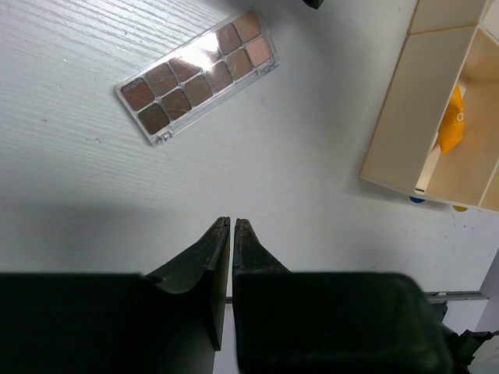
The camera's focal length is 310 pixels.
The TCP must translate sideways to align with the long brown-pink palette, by 32 millimetres to the left.
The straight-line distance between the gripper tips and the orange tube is 353 millimetres.
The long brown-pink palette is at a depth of 239 millimetres.
